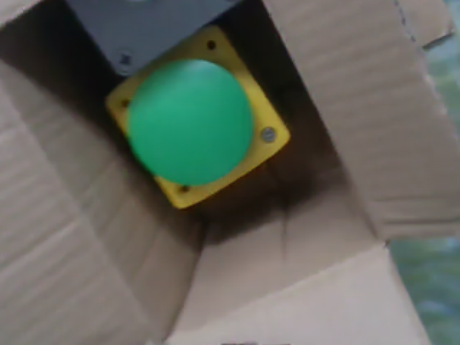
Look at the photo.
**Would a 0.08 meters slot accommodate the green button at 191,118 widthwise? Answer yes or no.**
yes

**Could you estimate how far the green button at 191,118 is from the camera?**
300 millimeters

